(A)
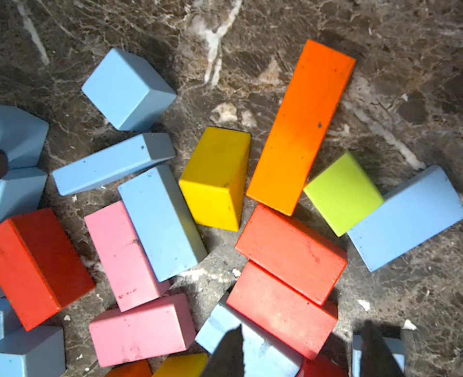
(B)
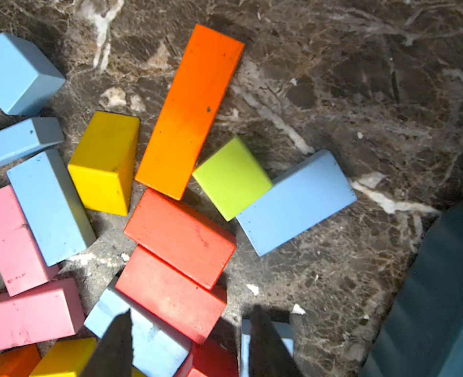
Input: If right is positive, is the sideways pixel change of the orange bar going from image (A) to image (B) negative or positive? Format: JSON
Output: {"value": "negative"}
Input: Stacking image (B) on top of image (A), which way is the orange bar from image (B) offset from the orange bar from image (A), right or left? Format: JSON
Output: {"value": "left"}
